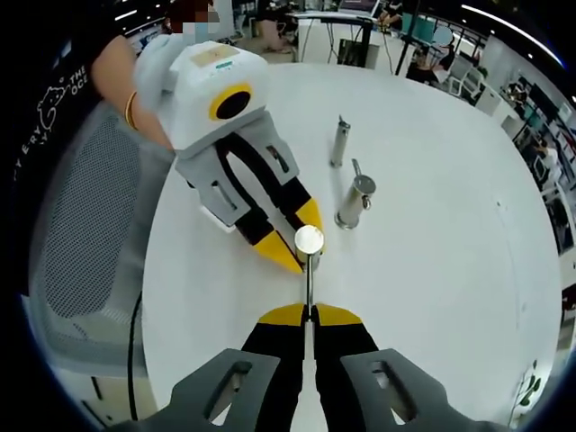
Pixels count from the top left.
From the camera's point of view, which is nearer: the point at (300, 310) or the point at (389, 103)? Tell me briefly.
Answer: the point at (300, 310)
From the camera's point of view, which is nearer: the point at (383, 280) or the point at (382, 213)? Tell me briefly.
Answer: the point at (383, 280)
From this vantage point, how far off is the point at (344, 247)? Answer in a sentence.
Answer: The point at (344, 247) sits about 18.7 cm away.
Let me check the distance from the point at (389, 103) to the point at (167, 278). Answer in a sentence.
Answer: I'd say 47.9 cm.
Estimate the camera's range to the point at (167, 278). Answer in a sentence.
Answer: The depth is 16.6 cm.
For this image, determine the depth of the point at (158, 316). Tell me briefly.
Answer: Somewhere near 14.6 cm.
Estimate, in the real 3D scene, the distance from the point at (382, 213) to the point at (344, 247). Answer in a sentence.
Answer: That's roughly 6.3 cm.
